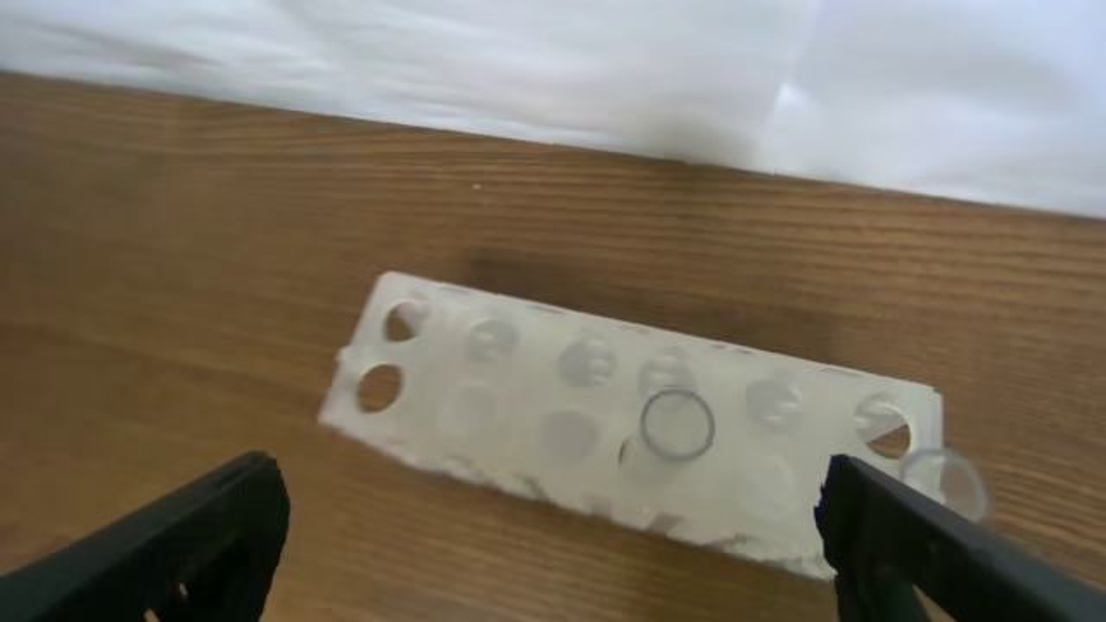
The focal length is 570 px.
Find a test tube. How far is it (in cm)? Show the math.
Location: (680, 424)
Edges: (626, 476), (702, 400)
Apparent span = √((702 - 626)² + (476 - 400)²) = 107 px
Physical span ≈ 3.1 cm
Distance = focal length × physical span / apparent span = 570 × 3.1 / 107 = 16.5 cm
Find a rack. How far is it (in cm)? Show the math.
Location: (517, 406)
Edges: (612, 518), (653, 327)
Apparent span = √((653 - 612)² + (518 - 327)²) = 195 px
Physical span ≈ 5.7 cm
Distance = focal length × physical span / apparent span = 570 × 5.7 / 195 = 16.7 cm
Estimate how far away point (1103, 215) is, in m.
0.276
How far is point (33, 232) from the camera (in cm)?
33.8
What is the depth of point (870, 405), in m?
0.159
